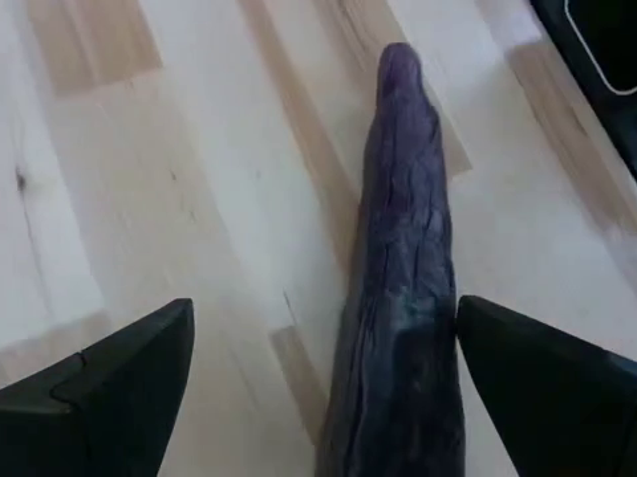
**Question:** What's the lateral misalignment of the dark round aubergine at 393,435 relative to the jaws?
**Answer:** right by 1.4 centimetres

